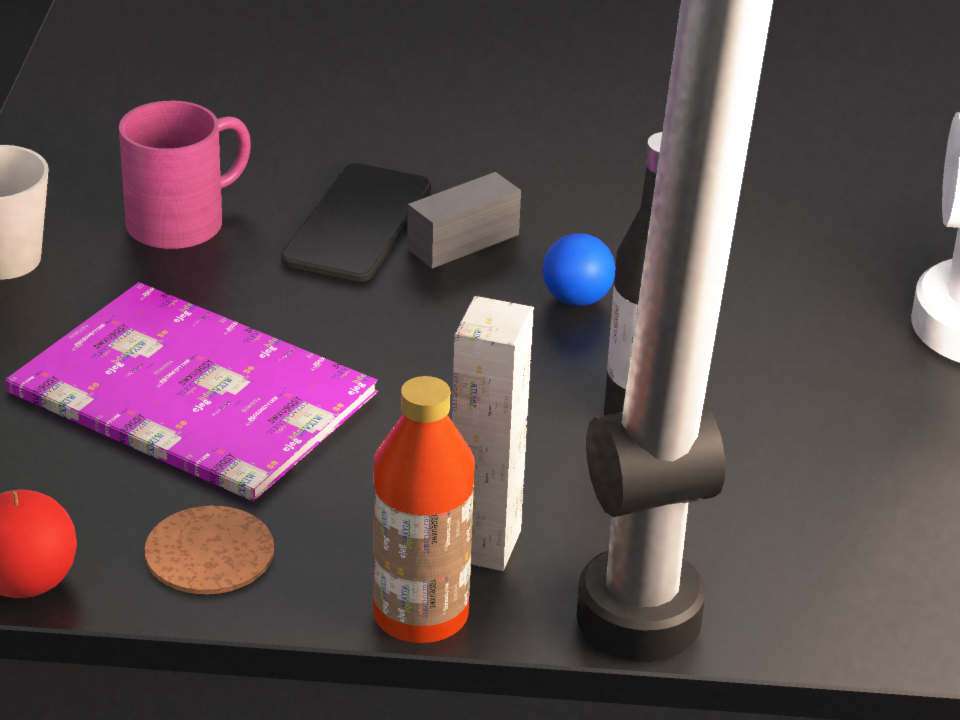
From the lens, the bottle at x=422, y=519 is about 1.42 m away.
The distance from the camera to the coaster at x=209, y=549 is 1.55 m.
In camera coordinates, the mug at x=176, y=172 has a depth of 1.81 m.
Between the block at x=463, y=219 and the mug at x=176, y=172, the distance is 0.23 m.
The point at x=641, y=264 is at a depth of 1.59 m.
